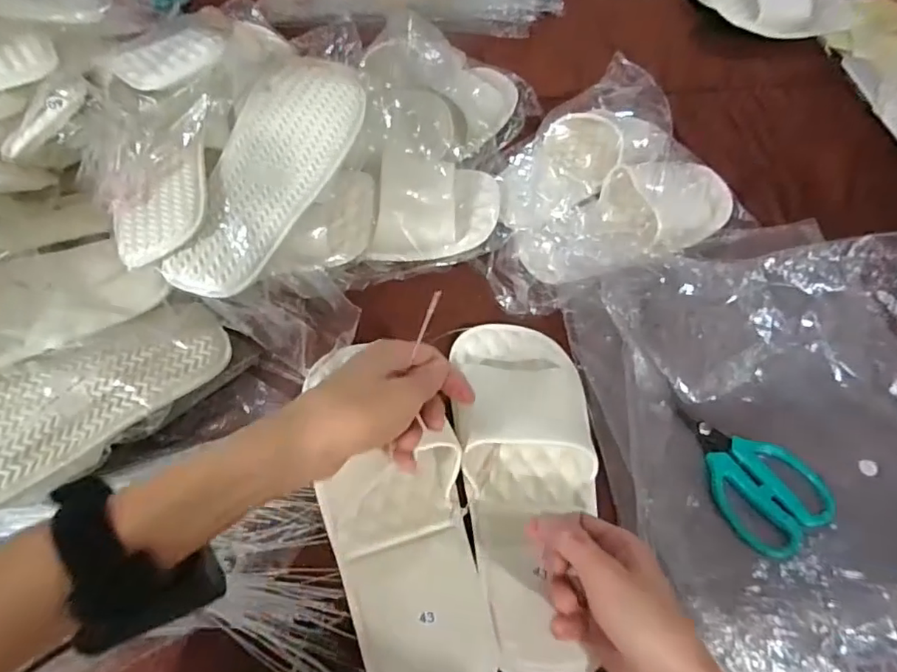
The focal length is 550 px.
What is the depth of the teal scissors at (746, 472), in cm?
45.0
